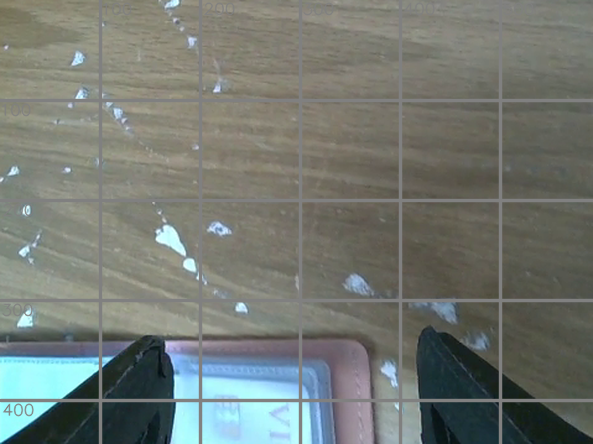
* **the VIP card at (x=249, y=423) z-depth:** 13.9 centimeters
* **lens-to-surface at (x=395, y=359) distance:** 14.1 centimeters
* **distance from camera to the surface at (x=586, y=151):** 12.7 centimeters
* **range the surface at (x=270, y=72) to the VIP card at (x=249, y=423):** 10.8 centimeters
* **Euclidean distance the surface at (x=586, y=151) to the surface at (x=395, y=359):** 7.7 centimeters
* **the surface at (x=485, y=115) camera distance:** 13.6 centimeters
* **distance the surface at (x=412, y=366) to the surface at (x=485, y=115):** 7.4 centimeters
